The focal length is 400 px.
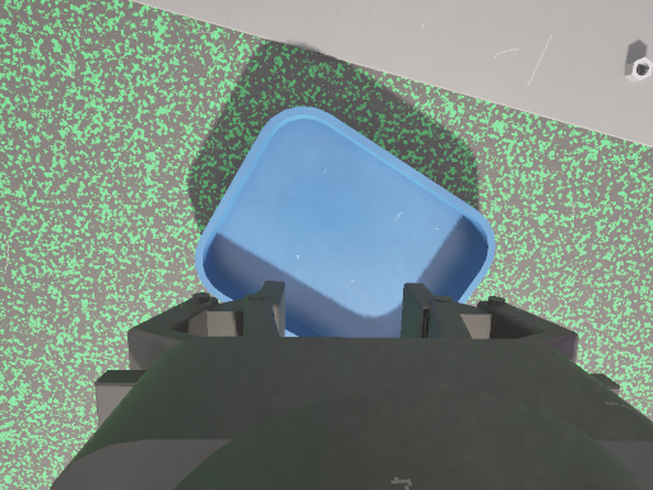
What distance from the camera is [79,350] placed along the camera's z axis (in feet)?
0.744

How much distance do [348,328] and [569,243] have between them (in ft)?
0.431

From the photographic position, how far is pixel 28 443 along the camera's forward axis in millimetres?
238

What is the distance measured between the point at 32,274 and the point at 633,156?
32.9 cm

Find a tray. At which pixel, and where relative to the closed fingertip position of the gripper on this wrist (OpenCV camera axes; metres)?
(338, 230), offset (0.001, -0.033, 0.080)

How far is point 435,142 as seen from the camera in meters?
0.209

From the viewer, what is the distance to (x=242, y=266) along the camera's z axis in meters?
0.216

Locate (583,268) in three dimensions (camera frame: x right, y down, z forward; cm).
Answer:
(14.5, 1.3, 22.5)

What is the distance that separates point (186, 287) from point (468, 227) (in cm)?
15.7

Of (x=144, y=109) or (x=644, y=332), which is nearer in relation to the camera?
(x=144, y=109)

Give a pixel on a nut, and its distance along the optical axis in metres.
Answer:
(644,69), 0.199 metres

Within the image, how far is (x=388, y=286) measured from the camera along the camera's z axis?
0.725ft

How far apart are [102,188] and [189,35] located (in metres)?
0.089

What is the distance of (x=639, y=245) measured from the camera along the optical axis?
8.79 inches

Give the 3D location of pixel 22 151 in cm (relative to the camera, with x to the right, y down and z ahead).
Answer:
(-15.5, -4.8, 20.4)

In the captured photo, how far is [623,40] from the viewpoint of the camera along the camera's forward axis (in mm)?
198

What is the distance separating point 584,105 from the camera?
0.670 ft

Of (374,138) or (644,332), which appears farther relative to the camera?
(644,332)

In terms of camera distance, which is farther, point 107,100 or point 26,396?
point 26,396
